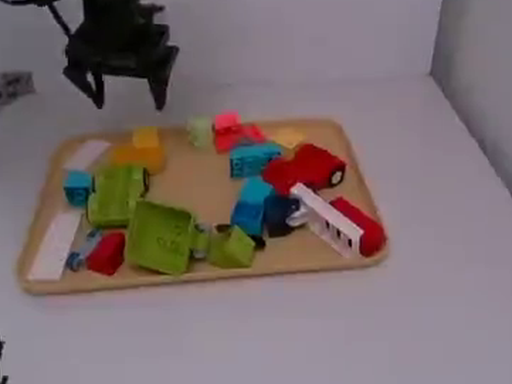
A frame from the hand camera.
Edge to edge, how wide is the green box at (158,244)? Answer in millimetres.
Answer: 64 mm
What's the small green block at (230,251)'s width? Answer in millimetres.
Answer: 44 mm
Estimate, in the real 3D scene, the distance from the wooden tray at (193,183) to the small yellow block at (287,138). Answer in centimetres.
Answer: 13.7 cm
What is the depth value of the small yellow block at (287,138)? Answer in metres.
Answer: 0.723 m
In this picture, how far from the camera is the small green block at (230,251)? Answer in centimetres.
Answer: 54.6 cm
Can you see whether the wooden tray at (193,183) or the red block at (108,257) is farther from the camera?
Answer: the wooden tray
